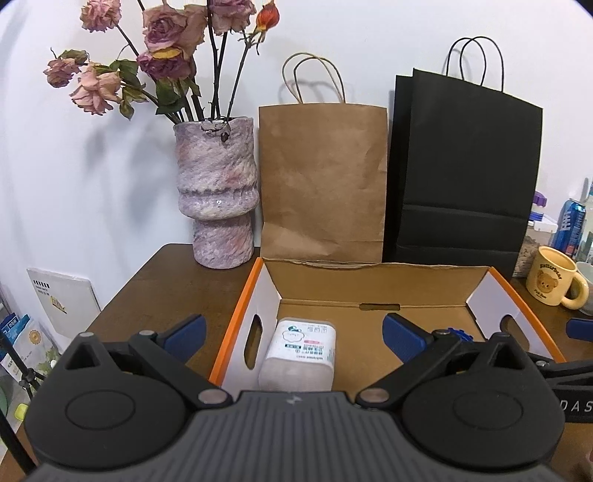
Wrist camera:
**Question:** Find the distance between the point at 151,168 and the point at 439,210. (Unit: cm)
**Answer:** approximately 54.4 centimeters

**Question:** Is the point at 512,224 at less than 72 centimeters from the camera? Reply YES or NO.
**Answer:** YES

**Question:** From this vantage point, how far off is the point at 117,119 (cm)?
**Answer:** approximately 45.9 centimeters

**Question:** Does the camera see the point at 151,168 at a greater distance than the point at 215,18? Reply YES or NO.
**Answer:** YES

